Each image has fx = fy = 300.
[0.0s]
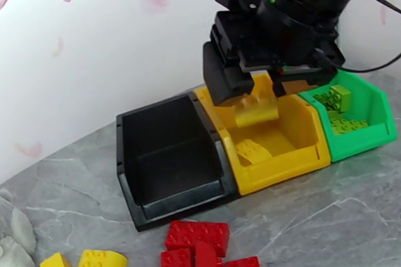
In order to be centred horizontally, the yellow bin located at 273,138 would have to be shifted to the left.
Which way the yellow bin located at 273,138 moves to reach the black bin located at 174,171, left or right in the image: left.
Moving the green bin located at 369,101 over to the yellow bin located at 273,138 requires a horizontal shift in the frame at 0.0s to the left.
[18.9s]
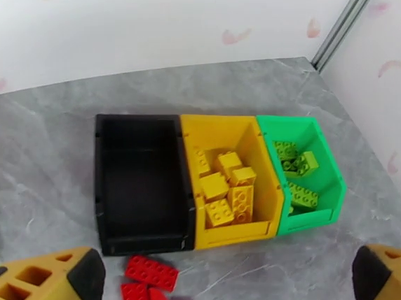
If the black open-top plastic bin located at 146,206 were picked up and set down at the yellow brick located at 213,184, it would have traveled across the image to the right.
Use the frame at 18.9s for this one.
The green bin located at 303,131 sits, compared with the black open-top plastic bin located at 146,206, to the right in the photo.
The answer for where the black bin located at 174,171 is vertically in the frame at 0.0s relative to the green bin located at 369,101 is down.
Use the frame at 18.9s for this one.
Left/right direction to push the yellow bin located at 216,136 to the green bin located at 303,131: right.
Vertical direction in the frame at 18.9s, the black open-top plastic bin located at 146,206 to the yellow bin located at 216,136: up.
